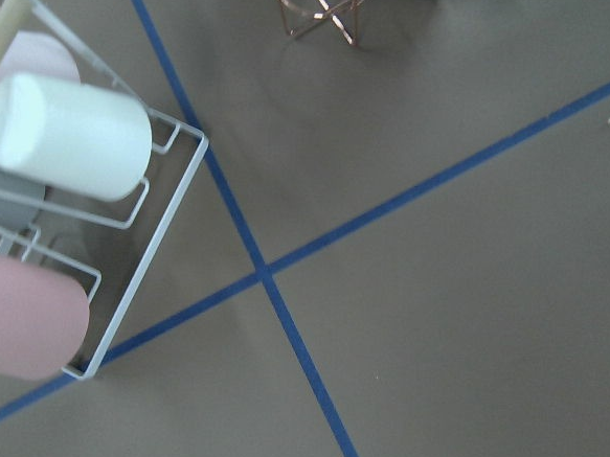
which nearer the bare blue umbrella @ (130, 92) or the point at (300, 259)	not in this picture
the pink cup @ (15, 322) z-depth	0.31 m
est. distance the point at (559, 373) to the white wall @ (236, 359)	not visible
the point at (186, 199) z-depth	0.43 m
